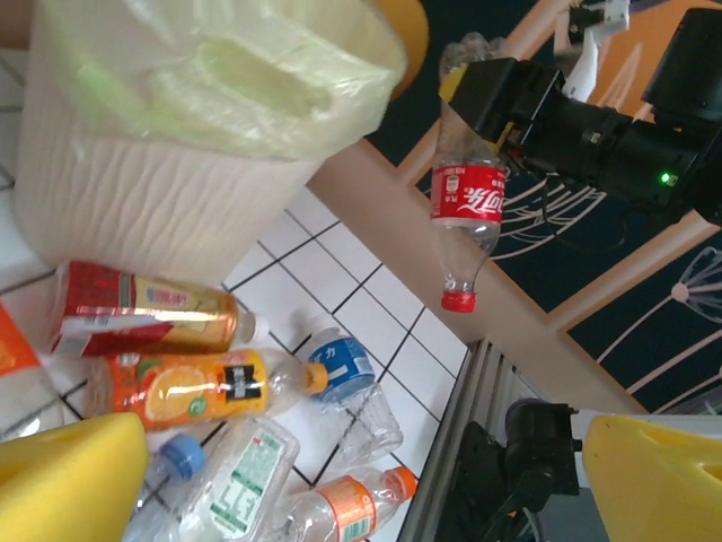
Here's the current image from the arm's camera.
Which answer, right or left, is the mistaken side of the gripper where the red-labelled bottle near [469, 174] sits in the camera view?
Left
Rotate this image 180 degrees: would the orange-label bottle near [172, 390] then appear higher than the red-labelled bottle near [469, 174]?
Yes
Relative to the red-labelled bottle near [469, 174], is a rightward gripper move in the camera view a move toward or away from it?
Toward
